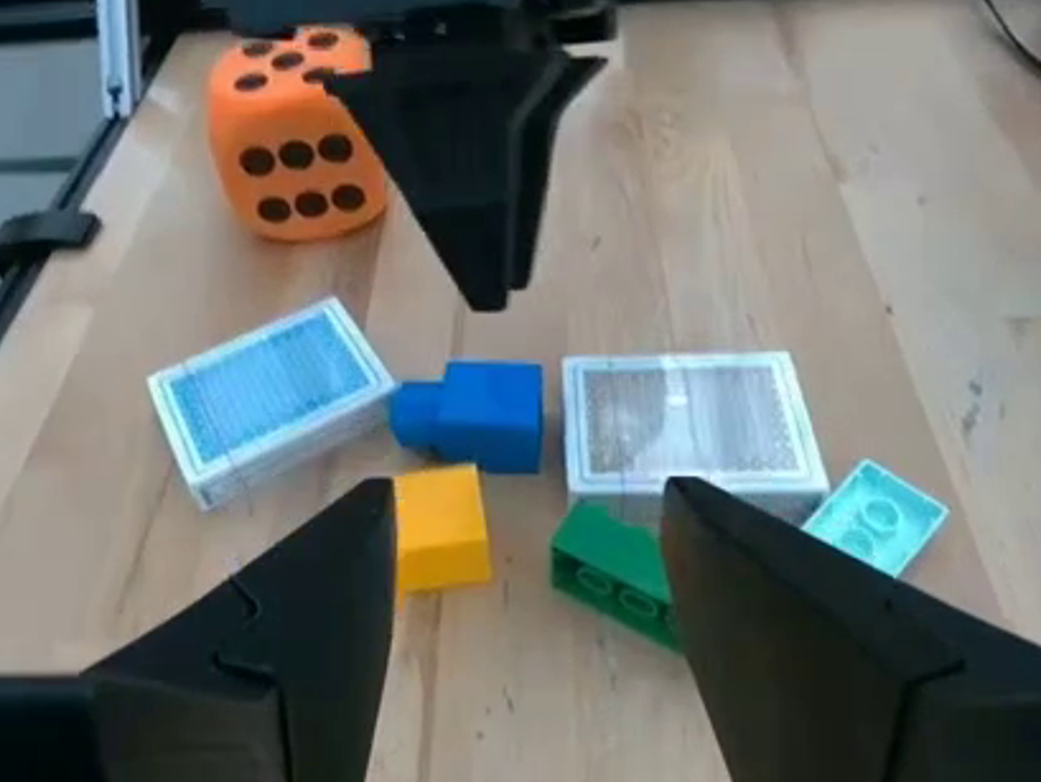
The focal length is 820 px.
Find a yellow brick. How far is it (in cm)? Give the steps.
Location: (441, 559)
Edge pixels: (432, 469), (445, 583)
Span in pixels = sqrt((445 - 432)**2 + (583 - 469)**2) = 115 px
Actual span ~ 4.0 cm
Distance = focal length * actual span / span in pixels = 820 * 4.0 / 115 = 28.5 cm
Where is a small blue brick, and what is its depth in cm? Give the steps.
Location: (487, 429)
Edge pixels: (488, 362), (488, 469)
Span in pixels = 469 - 362 = 107 px
Actual span ~ 4.1 cm
Distance = focal length * actual span / span in pixels = 820 * 4.1 / 107 = 31.4 cm
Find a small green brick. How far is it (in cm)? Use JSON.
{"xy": [607, 554], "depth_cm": 26.5}
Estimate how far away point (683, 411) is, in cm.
31.5
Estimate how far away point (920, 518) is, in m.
0.282
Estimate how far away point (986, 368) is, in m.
0.336
